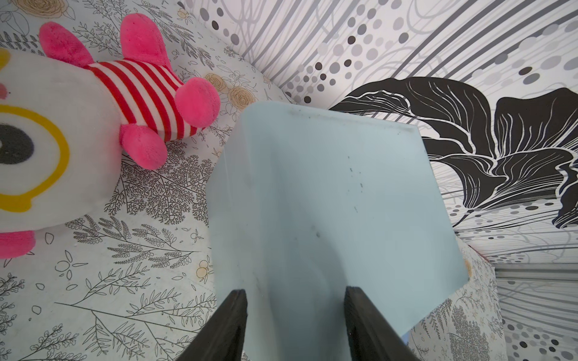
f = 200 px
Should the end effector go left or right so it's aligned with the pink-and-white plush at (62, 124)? Left.
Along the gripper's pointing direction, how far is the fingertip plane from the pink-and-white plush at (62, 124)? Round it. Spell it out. Seven centimetres.
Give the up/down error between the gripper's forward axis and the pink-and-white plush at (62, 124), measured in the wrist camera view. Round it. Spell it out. Six centimetres up.
